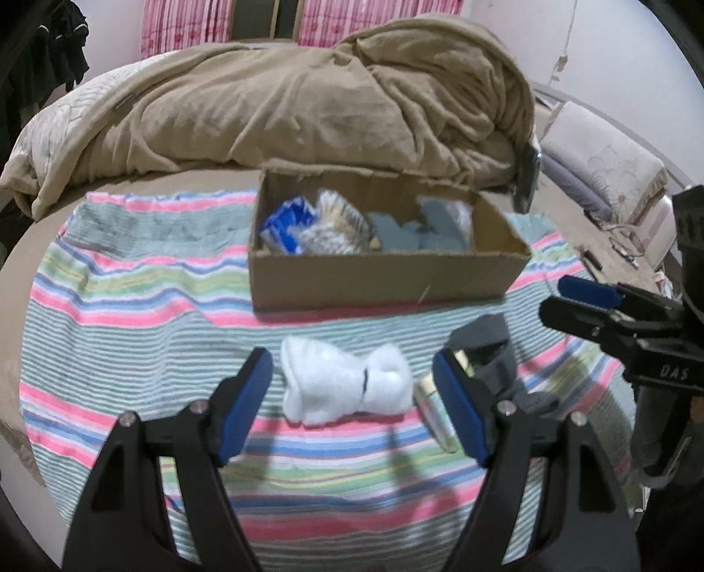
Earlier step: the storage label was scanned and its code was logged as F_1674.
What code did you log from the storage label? The code logged from the storage label was F_1674.
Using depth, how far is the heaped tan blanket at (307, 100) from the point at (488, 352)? 449 millimetres
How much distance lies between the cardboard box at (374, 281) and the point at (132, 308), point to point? 221 millimetres
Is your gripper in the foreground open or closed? Open
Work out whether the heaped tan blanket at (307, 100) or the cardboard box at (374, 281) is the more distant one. the heaped tan blanket
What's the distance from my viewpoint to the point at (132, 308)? 189 millimetres
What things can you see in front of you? Cardboard box, rolled white cloth, dark grey cloth item, striped cloth, beige blanket, bed, pink curtains, gripper
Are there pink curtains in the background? Yes, there are.
